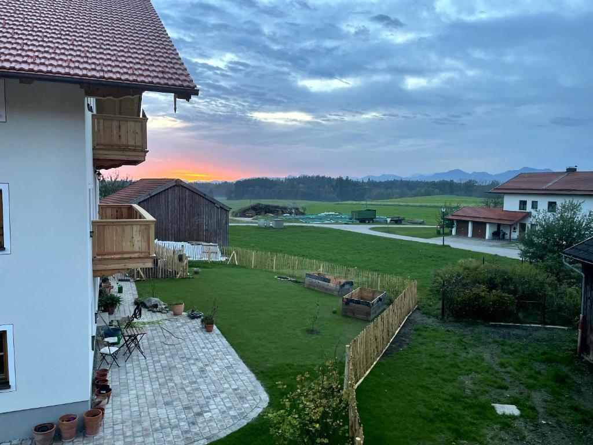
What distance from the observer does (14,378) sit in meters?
8.68

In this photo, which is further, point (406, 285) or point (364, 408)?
point (406, 285)

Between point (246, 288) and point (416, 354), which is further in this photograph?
point (246, 288)

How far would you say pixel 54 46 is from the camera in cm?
856

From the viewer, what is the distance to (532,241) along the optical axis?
2381cm

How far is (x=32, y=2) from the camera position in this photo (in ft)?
33.0

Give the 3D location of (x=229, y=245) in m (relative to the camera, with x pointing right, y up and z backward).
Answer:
(-5.35, -1.86, -36.28)

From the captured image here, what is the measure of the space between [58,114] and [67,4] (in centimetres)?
381

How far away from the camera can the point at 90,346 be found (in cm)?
992

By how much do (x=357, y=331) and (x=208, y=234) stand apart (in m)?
17.5

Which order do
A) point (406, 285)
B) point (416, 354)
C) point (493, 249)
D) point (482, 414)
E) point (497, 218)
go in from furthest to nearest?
point (497, 218), point (493, 249), point (406, 285), point (416, 354), point (482, 414)

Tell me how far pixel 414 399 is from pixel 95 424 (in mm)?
7075

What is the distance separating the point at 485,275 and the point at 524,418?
31.4ft

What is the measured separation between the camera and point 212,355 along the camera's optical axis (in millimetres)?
13242

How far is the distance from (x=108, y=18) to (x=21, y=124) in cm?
362

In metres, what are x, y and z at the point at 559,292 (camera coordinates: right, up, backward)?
(10.29, -2.76, -17.92)

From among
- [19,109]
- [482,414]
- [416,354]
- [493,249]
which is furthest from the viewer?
[493,249]

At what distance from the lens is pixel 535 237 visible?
23797 mm

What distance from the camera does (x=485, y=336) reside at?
16.1m

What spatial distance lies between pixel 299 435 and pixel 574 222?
21.2m

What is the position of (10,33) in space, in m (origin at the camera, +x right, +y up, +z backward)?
(-5.34, 3.53, -8.55)

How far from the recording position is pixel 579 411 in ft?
34.8

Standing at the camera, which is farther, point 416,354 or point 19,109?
point 416,354
